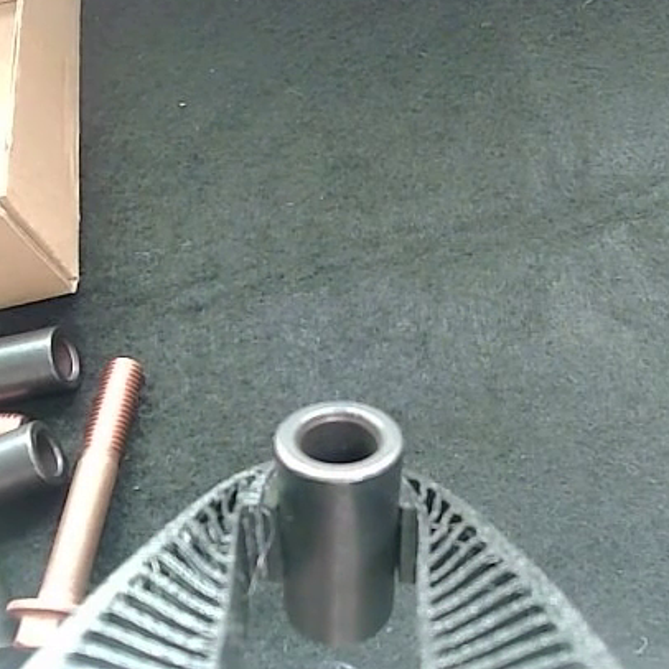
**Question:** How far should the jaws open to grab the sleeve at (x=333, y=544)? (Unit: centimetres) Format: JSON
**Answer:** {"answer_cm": 2.0}

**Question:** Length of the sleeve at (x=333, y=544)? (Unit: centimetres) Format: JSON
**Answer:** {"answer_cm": 4.1}

